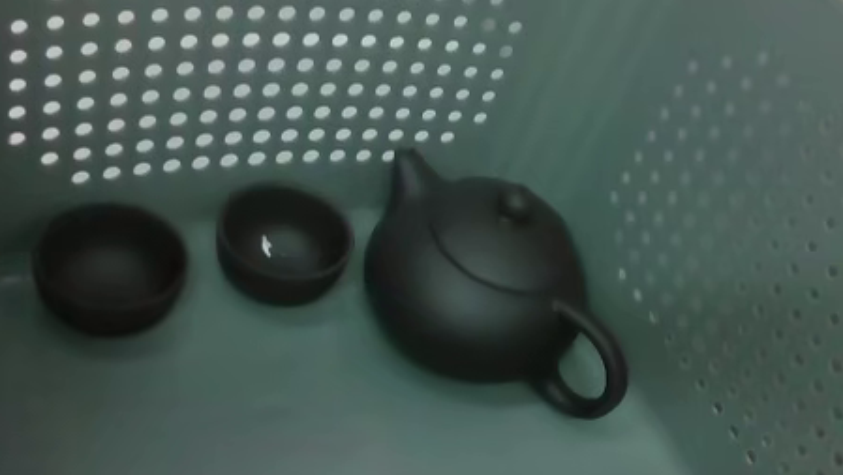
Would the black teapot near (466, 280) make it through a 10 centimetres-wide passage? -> Yes.
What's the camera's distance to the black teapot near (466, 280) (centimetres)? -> 38.4
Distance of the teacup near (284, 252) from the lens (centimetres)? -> 40.1
